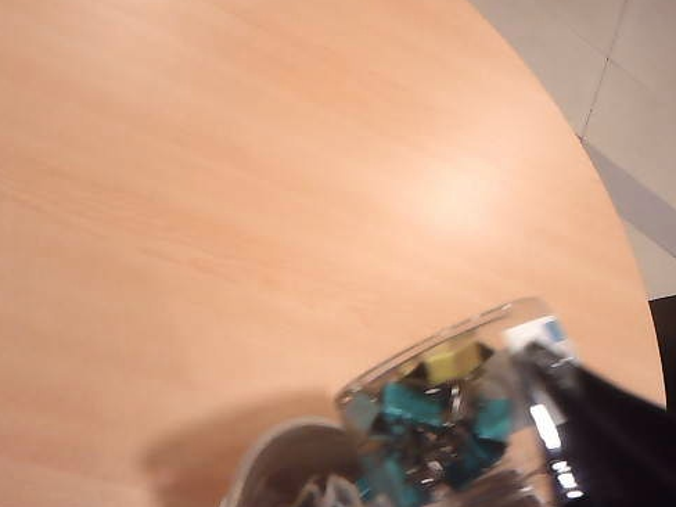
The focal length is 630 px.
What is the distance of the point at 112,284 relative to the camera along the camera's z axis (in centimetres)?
37.5

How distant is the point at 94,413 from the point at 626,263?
1.463 feet

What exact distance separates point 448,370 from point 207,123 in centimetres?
28.8

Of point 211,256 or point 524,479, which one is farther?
point 211,256

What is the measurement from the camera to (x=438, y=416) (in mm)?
231

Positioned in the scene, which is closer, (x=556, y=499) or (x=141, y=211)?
(x=556, y=499)

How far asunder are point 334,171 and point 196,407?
0.669 ft

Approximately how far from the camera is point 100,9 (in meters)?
0.465

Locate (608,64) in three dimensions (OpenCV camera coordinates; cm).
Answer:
(98.5, -68.9, 224.4)

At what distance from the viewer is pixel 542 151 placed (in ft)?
1.901

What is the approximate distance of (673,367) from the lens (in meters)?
0.634

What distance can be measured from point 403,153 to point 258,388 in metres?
0.233

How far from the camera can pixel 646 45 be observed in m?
2.411

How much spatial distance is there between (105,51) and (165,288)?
0.181m

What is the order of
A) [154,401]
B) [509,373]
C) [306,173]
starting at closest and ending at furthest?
[509,373], [154,401], [306,173]

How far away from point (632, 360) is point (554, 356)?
320 millimetres

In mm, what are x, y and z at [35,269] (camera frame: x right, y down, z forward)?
(-167, 9, 363)

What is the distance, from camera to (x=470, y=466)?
8.86 inches

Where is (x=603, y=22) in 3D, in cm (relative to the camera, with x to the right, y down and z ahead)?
(101.4, -88.3, 236.2)

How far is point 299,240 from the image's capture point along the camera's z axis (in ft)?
1.429

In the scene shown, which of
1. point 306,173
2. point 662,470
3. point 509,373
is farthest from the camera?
point 306,173

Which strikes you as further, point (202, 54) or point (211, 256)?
point (202, 54)

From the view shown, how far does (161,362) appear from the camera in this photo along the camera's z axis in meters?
0.364
